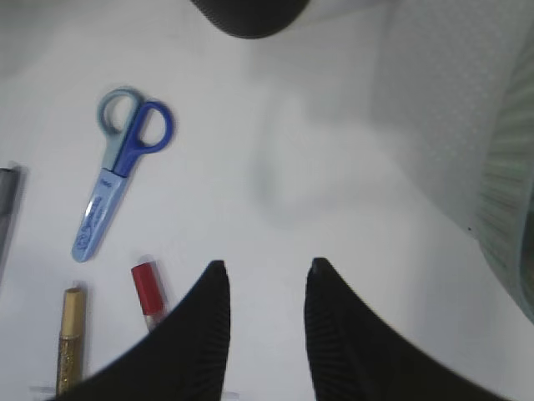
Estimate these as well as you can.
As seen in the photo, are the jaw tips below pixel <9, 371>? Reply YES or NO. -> NO.
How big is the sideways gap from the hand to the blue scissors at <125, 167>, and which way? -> Probably 9.2 cm to the left.
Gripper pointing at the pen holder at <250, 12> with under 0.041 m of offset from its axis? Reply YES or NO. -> NO.
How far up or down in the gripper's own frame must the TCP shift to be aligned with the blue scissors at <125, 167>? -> The gripper should go 3.2 cm down.
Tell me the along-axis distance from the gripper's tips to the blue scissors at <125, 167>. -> 16.3 cm.
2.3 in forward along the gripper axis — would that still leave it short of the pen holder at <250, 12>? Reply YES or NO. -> YES.
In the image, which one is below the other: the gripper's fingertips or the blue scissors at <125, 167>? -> The gripper's fingertips appear below the blue scissors at <125, 167> in the image.
